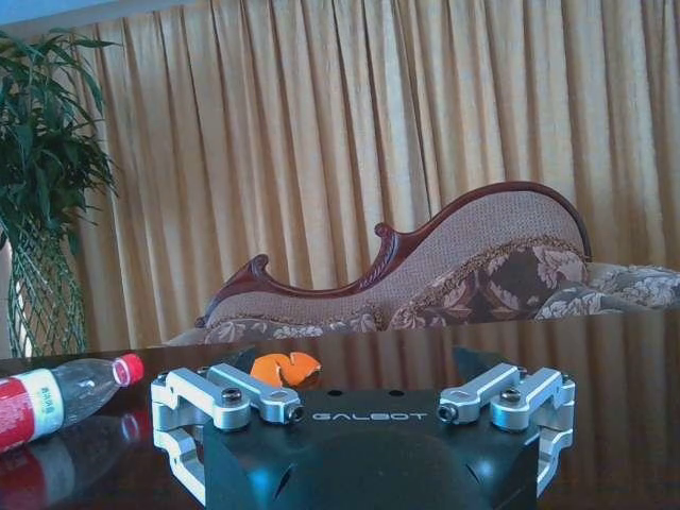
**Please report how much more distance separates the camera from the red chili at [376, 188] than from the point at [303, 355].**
I can't find the red chili in this picture.

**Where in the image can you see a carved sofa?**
[446, 275]

